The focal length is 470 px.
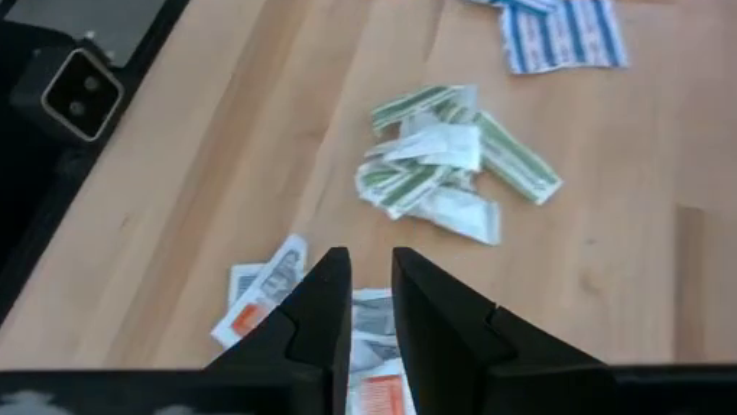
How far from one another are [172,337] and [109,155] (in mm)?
129

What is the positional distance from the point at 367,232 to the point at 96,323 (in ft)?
0.491

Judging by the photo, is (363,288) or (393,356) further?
(363,288)

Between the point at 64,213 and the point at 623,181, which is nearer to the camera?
the point at 623,181

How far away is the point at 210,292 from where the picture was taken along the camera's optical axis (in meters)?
0.236

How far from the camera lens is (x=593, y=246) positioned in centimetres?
22.3

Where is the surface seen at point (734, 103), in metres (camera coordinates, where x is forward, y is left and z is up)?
(0.243, -0.182, 0.052)

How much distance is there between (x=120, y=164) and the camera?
27.9cm

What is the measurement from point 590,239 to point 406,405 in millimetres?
113

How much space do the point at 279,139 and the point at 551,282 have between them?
16.1 centimetres

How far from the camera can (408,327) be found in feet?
0.303

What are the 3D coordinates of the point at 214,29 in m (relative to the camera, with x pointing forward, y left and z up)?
(0.318, 0.108, 0.125)

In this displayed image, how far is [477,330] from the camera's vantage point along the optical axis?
0.226ft

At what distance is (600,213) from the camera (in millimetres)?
229

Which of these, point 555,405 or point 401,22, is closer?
point 555,405

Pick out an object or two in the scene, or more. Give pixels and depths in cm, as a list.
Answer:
- orange-printed packet (376, 401): 19.4 cm

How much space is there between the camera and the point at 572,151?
0.244 m

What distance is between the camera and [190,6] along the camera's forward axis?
13.09 inches
